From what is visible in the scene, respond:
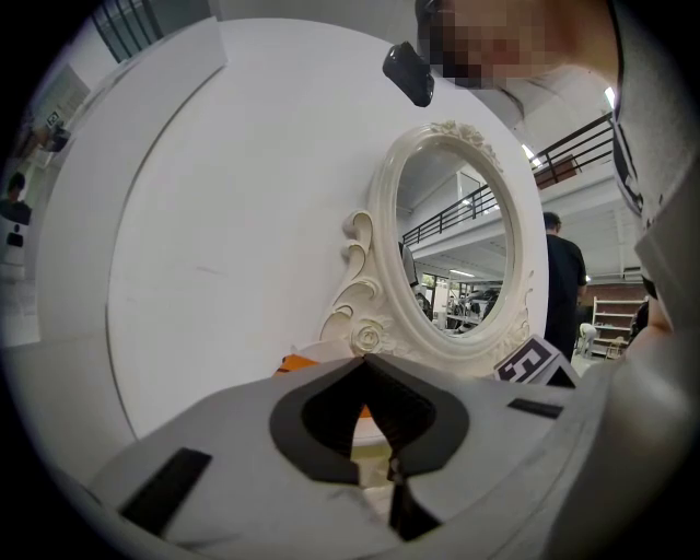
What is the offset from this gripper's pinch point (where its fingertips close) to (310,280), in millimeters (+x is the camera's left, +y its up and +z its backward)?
(89, 50, -179)

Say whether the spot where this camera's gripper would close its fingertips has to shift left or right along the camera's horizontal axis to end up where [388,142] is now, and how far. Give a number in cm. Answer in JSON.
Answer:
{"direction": "right", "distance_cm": 7.1}

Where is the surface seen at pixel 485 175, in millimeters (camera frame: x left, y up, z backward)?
(-430, 344, -409)

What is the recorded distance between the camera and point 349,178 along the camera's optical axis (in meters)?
0.304

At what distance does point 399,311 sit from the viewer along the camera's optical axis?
0.984ft

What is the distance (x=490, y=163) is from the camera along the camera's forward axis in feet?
1.251

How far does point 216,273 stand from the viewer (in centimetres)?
25.8

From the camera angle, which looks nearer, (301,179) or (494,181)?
(301,179)

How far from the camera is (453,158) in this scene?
381 mm

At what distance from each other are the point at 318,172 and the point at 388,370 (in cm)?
35.2

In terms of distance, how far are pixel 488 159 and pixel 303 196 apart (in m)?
0.587

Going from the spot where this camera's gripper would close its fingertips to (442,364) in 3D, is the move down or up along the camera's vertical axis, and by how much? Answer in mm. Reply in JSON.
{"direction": "down", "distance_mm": 133}

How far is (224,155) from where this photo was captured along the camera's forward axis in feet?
0.848

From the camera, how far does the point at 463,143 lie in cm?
36.4

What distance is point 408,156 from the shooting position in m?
0.312

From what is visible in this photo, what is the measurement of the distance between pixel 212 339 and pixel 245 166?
357mm

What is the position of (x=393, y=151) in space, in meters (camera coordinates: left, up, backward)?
(-0.082, 0.276, -0.300)

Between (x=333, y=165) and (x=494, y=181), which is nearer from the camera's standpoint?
(x=333, y=165)

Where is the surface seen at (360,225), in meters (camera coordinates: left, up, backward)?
(-0.009, 0.098, -0.295)

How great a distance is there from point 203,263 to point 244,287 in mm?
105

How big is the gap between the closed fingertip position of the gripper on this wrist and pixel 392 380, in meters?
0.037

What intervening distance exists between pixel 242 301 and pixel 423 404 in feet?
1.036

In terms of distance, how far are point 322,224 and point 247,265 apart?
15.7 centimetres

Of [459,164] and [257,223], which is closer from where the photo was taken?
[257,223]

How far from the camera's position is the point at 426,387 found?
6.2cm
